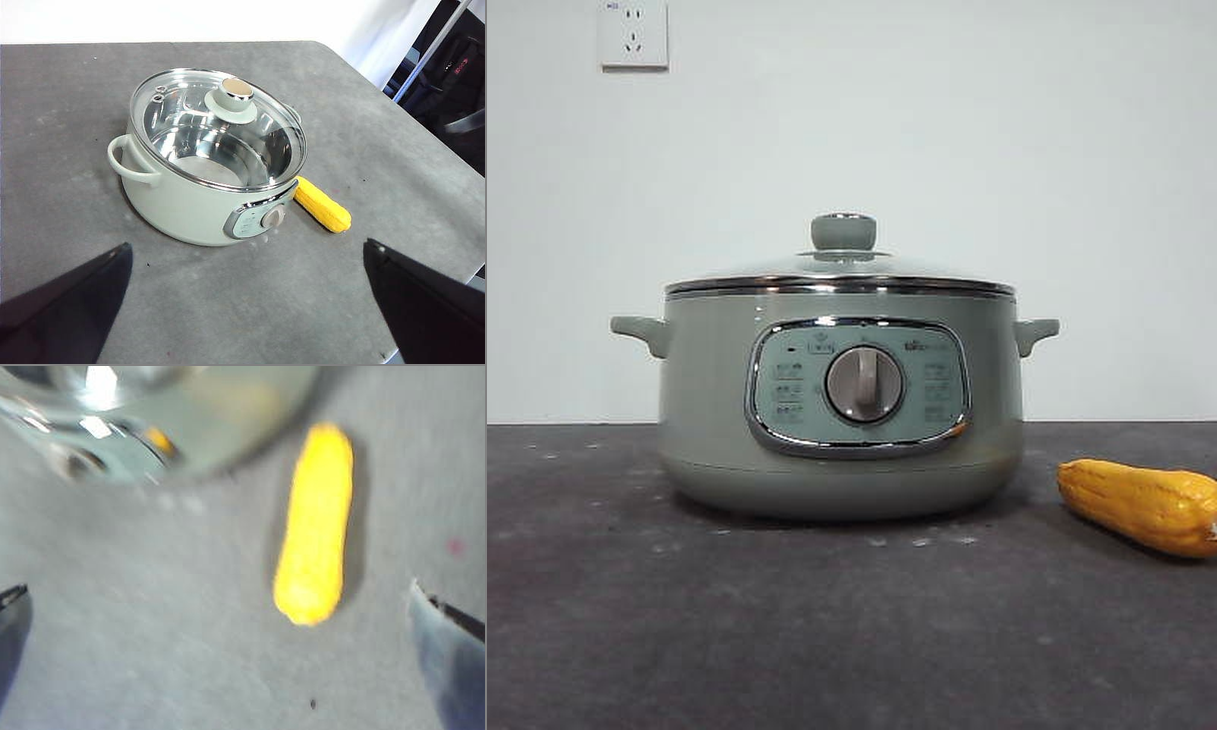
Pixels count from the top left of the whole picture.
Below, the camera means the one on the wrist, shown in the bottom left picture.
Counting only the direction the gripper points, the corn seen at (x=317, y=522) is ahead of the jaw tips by 220mm.
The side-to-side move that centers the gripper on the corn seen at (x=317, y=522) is 56mm right.
